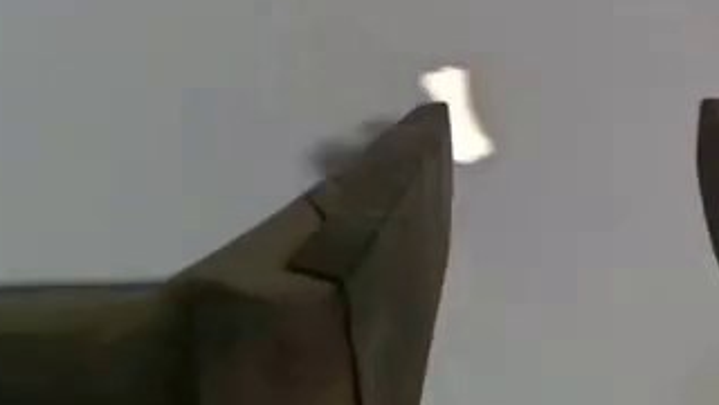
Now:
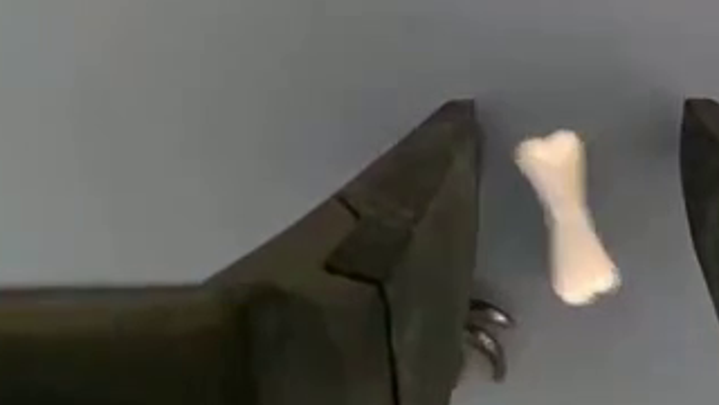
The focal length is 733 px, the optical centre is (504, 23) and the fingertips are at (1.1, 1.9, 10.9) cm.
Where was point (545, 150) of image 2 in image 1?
[437, 80]
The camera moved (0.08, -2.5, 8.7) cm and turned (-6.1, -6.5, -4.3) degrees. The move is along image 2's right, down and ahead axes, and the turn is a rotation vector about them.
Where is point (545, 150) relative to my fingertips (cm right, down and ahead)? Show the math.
Same point in image 1: (437, 80)
Lens distortion: small
With the camera's turn undone = (437, 80) rotated by (6.1, 6.5, 4.3) degrees = (519, 0)
Shift in y = 0 − 150 = -150 px
Pixels from centre = 0 − 23 = -23 px
Depth = (focal length × move down − pixels from centre × move ahead) / shift = (733 × (-2.5) − (-23) × 8.7) / (-150) = (-1832.5 − (-200.1)) / (-150) = -1632.4 / (-150) = 10.9 cm
Right of the camera = (x − centre x) × depth / focal length = (545 − 504) × 10.9 / 733 = 0.6 cm
Down from the camera = (y − centre y) × depth / focal length = (150 − 23) × 10.9 / 733 = 1.9 cm
Offset = (right, down, depth) − fingertips = (0.6, 1.9, 10.9) − (1.1, 1.9, 10.9) = (-0.5, 0.0, 0.0) cm
Between the fingers? yes
